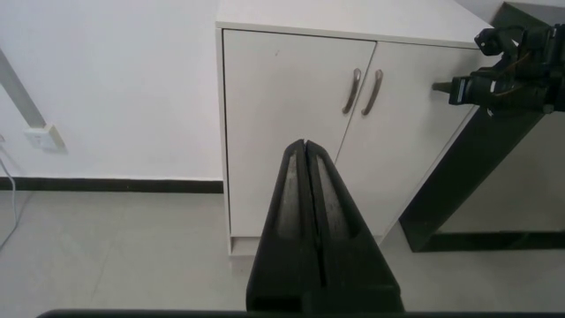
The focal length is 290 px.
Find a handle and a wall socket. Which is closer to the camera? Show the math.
Handle: pixel (346, 109), depth ~ 61.8 cm
Wall socket: pixel (44, 137), depth ~ 98.5 cm
Compare the depths: 61.8 < 98.5
Closer to the camera: handle
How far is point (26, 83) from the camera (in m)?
0.875
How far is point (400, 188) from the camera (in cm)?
85.8
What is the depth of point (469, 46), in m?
0.550
